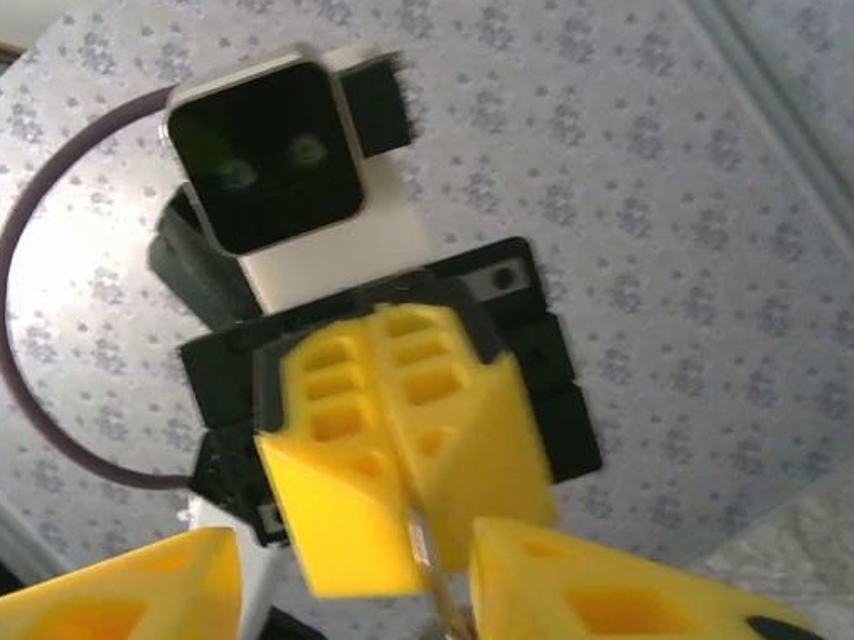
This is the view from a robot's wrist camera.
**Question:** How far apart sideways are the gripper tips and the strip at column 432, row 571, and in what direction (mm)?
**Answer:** 12 to the right

